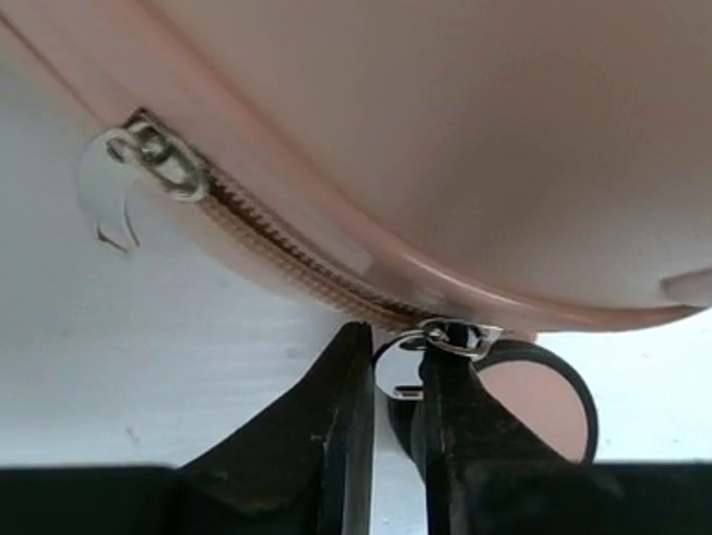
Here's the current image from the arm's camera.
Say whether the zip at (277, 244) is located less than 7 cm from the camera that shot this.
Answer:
No.
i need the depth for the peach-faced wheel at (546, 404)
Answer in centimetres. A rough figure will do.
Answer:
20 cm.
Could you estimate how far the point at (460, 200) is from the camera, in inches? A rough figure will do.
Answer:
4 in.
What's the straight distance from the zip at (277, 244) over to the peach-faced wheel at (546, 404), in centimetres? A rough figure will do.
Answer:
12 cm.
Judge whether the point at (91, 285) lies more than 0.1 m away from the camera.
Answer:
Yes.
